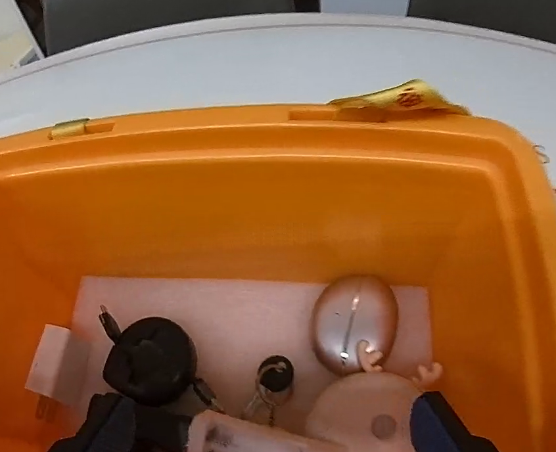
- real distance the orange bin located at x=238, y=203 to the spot at pixel x=292, y=96 (centimetres): 23.8
- the spot at pixel x=13, y=429 minus the spot at pixel x=533, y=226 depth (centimetres): 5.8
- range delta the spot at pixel x=133, y=75 minus the spot at pixel x=171, y=416 (centimetres): 25.7
- the spot at pixel x=254, y=129 to the spot at pixel x=510, y=269 dist (centimetres): 11.8
- lens-to-spot at pixel x=292, y=96 distance (centimetres): 40.2
- depth reading for the orange bin located at x=238, y=203 (centimetres): 20.0
- farther from viewpoint the spot at pixel x=510, y=269 vs the spot at pixel x=254, y=129: spot at pixel x=254, y=129
